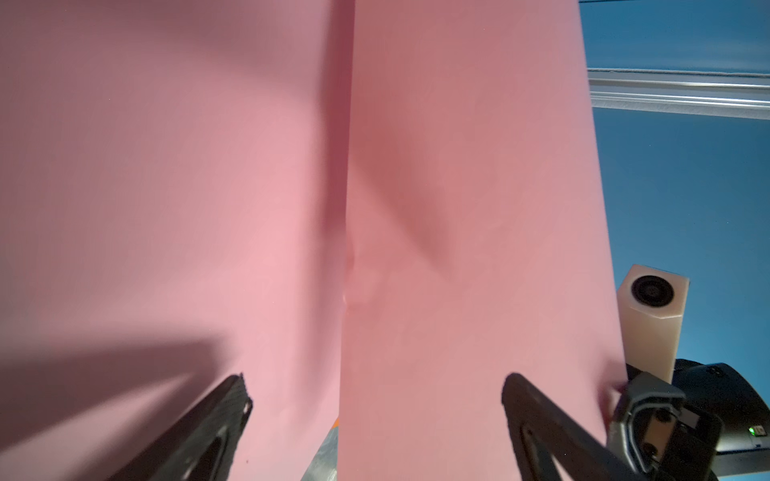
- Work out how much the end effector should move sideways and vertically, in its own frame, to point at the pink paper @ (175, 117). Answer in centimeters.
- 5.0 centimeters left, 8.3 centimeters up
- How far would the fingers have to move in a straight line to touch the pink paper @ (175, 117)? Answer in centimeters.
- 9.7 centimeters
